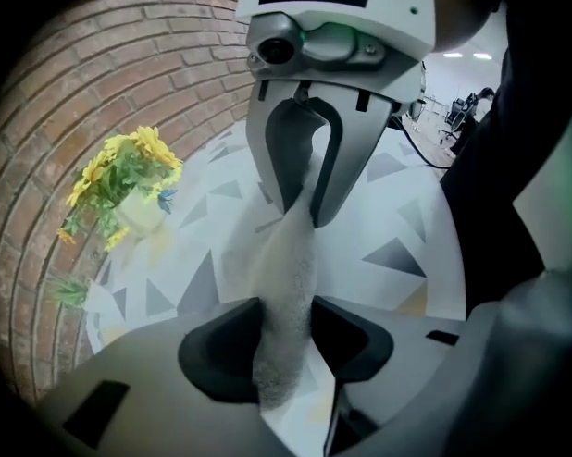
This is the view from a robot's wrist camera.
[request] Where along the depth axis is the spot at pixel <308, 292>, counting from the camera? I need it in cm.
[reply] Around 9 cm.
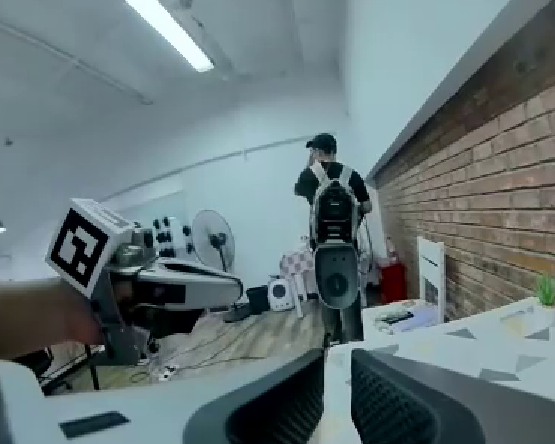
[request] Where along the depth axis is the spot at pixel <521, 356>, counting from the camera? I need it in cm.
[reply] Around 21 cm.
